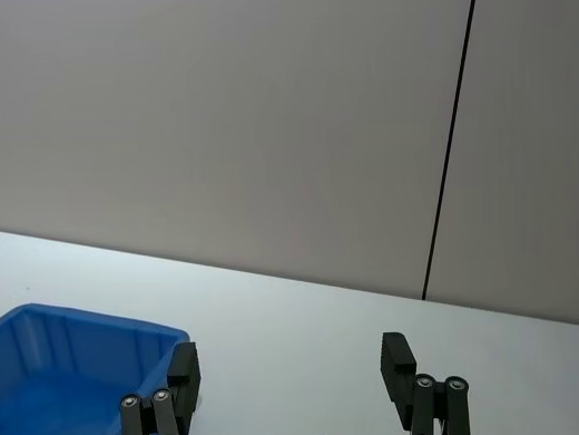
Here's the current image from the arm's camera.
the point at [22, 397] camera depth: 383 mm.
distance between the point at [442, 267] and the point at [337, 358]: 195 mm.
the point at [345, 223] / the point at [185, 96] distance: 270 mm.
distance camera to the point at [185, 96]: 582 mm.
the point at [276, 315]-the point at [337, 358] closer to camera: The point at [337, 358].
